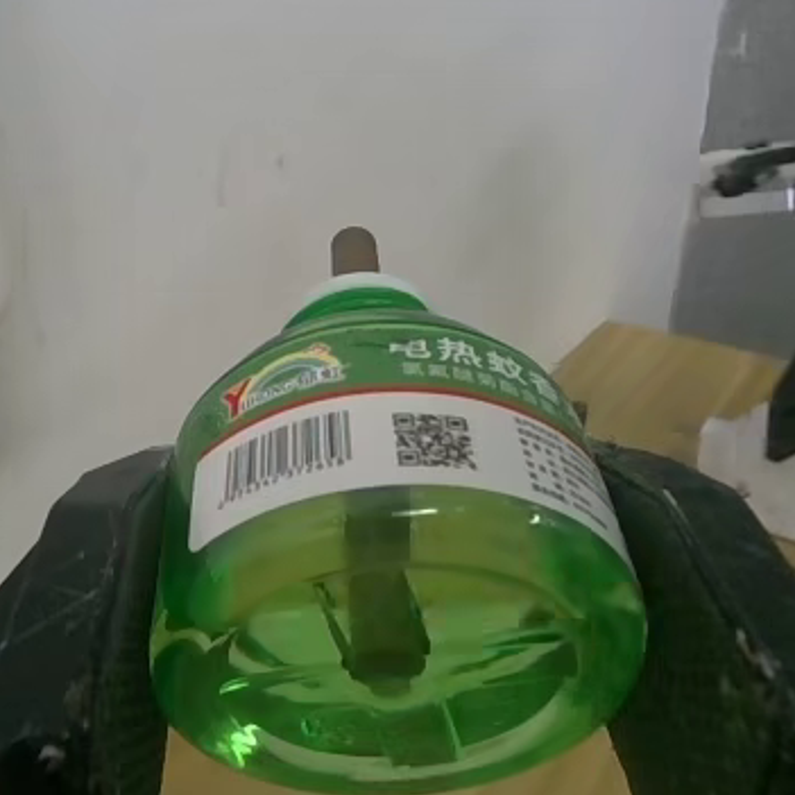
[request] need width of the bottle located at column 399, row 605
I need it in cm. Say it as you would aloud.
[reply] Five centimetres
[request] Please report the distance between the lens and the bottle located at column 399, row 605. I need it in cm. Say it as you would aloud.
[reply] Seven centimetres
